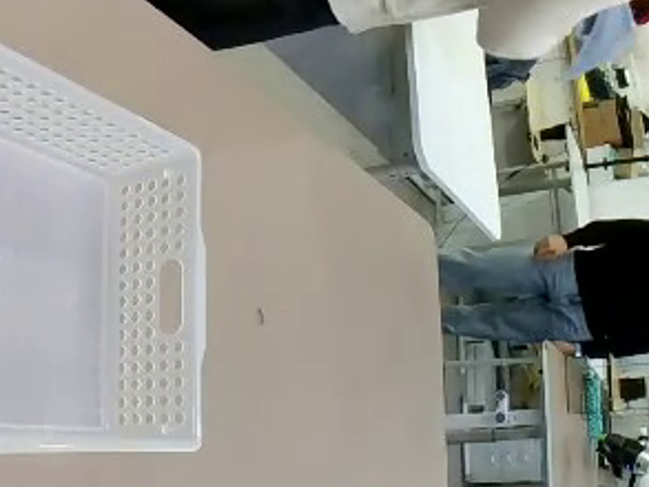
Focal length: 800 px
what depth is pixel 32,353 at
Answer: About 48.8 cm.
Now determine: pixel 393,381 or pixel 224,187, which is farther from the camera?
Answer: Probably pixel 393,381.
Which sits closer to the camera, pixel 446,162 or pixel 129,189, in this frame?
Answer: Should be pixel 129,189.
In this photo, does pixel 472,178 lie less than 85 cm from the point the shot was taken from?
Answer: no
Check whether the distance from the camera to pixel 3,156 is below 20 cm.
Answer: no
Estimate the true distance between pixel 224,187 and pixel 446,162.
Answer: roughly 78.0 cm
